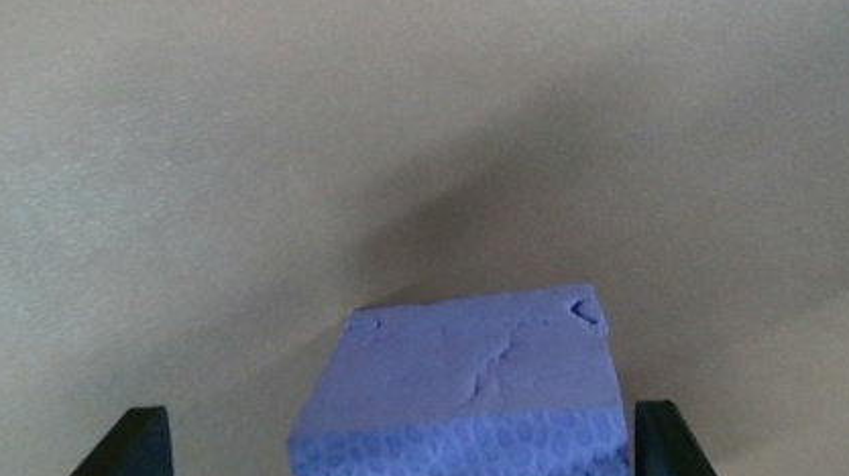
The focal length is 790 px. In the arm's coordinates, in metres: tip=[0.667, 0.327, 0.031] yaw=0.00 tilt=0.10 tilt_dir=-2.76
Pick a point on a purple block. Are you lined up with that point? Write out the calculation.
Purple block: pixel (459, 444)
Going straight down, the gripper lands at: (404, 413)
Offset right in the picture ≈ 0.013 m
Offset up in the picture ≈ 0.011 m, after correcting for the viewing angle (in raw pixels, the point is below the landing spot)
Picture right, in the arm's axes = (cos(yaw), sin(yaw)) = (cos(0.00), sin(0.00)) = (1.000, 0.000)
Picture up, in the arm's axes = (-sin(yaw), cos(yaw)) = (0.000, 1.000)
Move = offset right · picture right + offset up · picture up = 0.013 · (1.000, 0.000) + 0.011 · (0.000, 1.000) = (0.013, 0.011) m
Goal = tip + move = (0.667, 0.327) + (0.013, 0.011) = (0.680, 0.338) m
Distance to move = √(0.013² + 0.011²) = 0.017 m
Lined up (within 0.02 m)? 0.017 < 0.02, so yes
